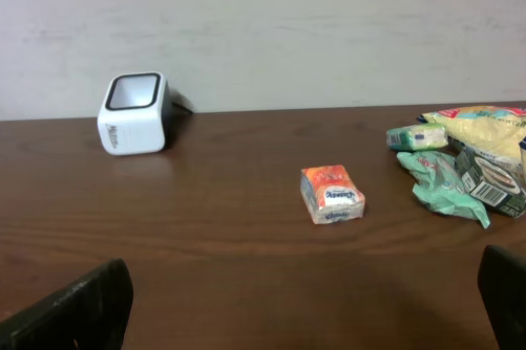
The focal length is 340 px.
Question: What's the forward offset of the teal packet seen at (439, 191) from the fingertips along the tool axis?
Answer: Around 0.248m

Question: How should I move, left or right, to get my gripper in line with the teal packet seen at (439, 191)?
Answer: Right

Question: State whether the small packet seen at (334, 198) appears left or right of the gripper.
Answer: Right

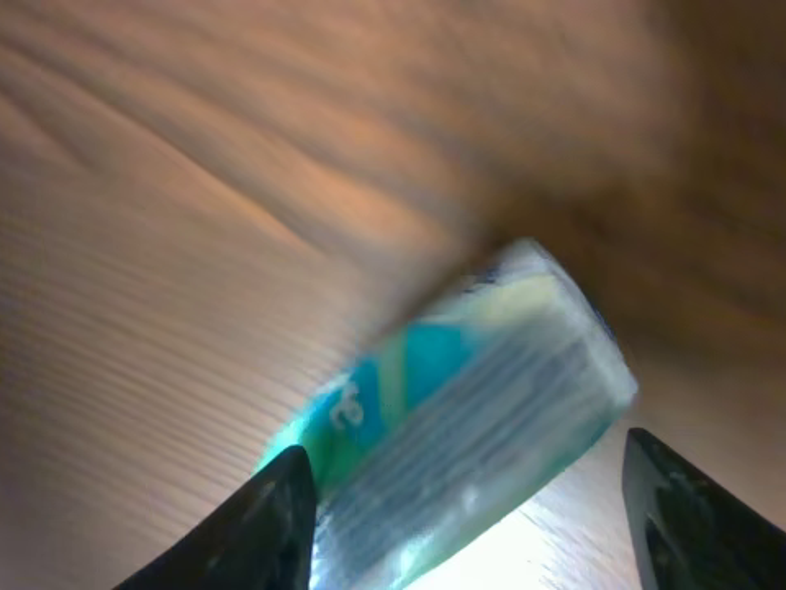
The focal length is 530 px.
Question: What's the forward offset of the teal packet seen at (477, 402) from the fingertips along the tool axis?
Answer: Around 0.007m

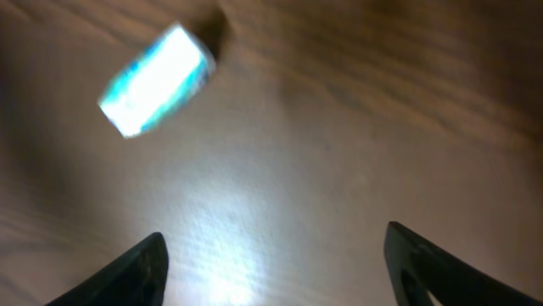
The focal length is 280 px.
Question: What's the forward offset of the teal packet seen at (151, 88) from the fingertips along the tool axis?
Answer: Around 0.098m

